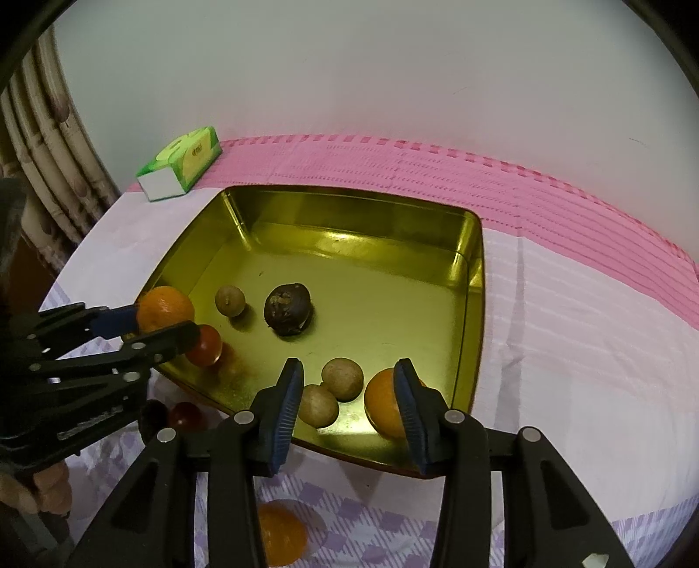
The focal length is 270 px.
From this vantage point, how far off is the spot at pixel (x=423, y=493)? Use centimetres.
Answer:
12.3 cm, roughly.
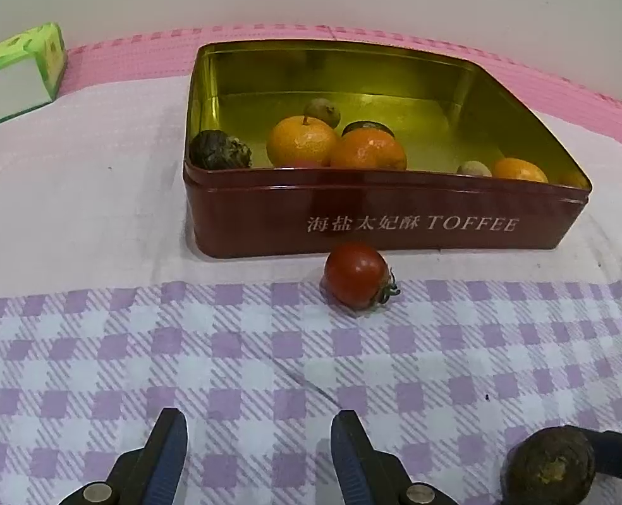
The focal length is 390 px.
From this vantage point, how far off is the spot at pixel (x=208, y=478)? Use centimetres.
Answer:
12.0 cm, roughly.
